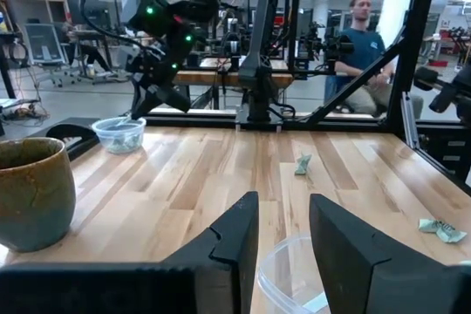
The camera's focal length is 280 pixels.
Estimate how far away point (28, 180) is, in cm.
28.3
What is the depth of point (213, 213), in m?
0.412
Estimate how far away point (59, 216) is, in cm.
32.8
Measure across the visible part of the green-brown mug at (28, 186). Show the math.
Real size ~ 13.5 cm
Edges: (28, 138), (28, 250)
Size in pixels = 250 - 138 = 112 px
